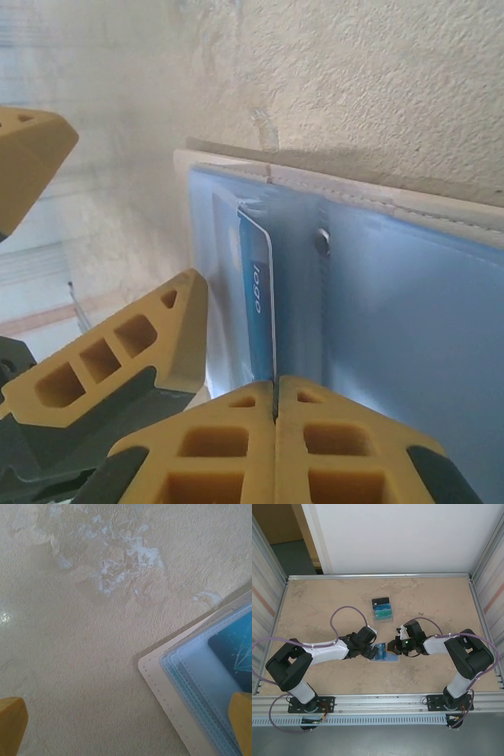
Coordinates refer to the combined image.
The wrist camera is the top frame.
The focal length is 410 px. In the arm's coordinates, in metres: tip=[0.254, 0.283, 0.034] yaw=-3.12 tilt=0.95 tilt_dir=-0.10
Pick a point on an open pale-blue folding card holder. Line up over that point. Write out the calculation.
Open pale-blue folding card holder: at (446, 315)
Spot straight below the gripper: (351, 362)
Error right in the picture ≈ 0.025 m
Error up in the picture ≈ 0.026 m
Picture right, in the arm's axes = (cos(yaw), sin(yaw)) = (cos(-3.12), sin(-3.12)) = (-1.000, -0.022)
Picture up, in the arm's axes = (-sin(yaw), cos(yaw)) = (0.022, -1.000)
Move = error right × picture right + error up × picture up = 0.025 × (-1.000, -0.022) + 0.026 × (0.022, -1.000) = (-0.024, -0.027) m
Goal = tip + move = (0.254, 0.283) + (-0.024, -0.027) = (0.230, 0.256) m
Distance to move = √((-0.024)² + (-0.027)²) = 0.036 m
Lined up already (within 0.02 m)? 0.036 ≥ 0.02, so no
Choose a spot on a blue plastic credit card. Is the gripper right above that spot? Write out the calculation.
Blue plastic credit card: at (260, 304)
Spot straight below the gripper: (351, 362)
Error right in the picture ≈ -0.022 m
Error up in the picture ≈ 0.011 m
Picture right, in the arm's axes = (cos(yaw), sin(yaw)) = (cos(-3.12), sin(-3.12)) = (-1.000, -0.022)
Picture up, in the arm's axes = (-sin(yaw), cos(yaw)) = (0.022, -1.000)
Move = error right × picture right + error up × picture up = -0.022 × (-1.000, -0.022) + 0.011 × (0.022, -1.000) = (0.022, -0.011) m
Goal = tip + move = (0.254, 0.283) + (0.022, -0.011) = (0.276, 0.272) m
Distance to move = √(0.022² + (-0.011)²) = 0.025 m
Lined up (within 0.02 m)? 0.025 ≥ 0.02, so no
